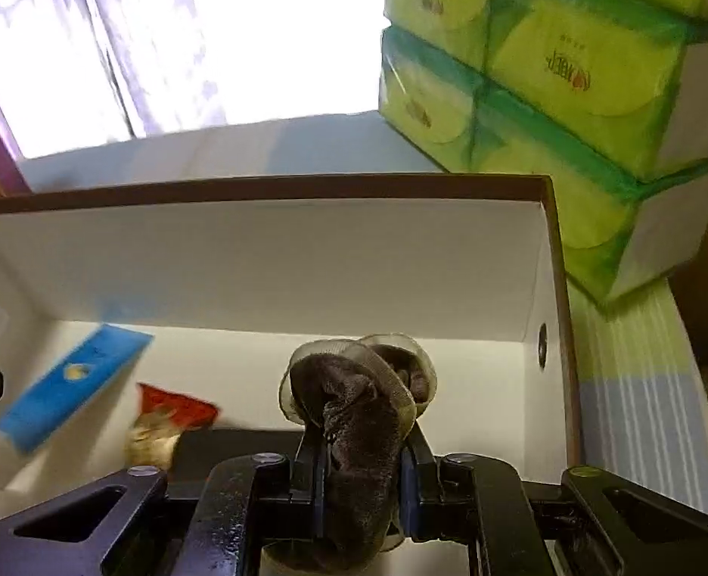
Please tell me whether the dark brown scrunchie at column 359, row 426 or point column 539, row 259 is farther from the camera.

point column 539, row 259

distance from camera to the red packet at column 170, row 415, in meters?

0.269

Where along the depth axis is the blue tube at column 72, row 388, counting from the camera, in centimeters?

29.7

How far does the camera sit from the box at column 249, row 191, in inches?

9.9

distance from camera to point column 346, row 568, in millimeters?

113

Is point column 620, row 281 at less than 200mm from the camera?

no

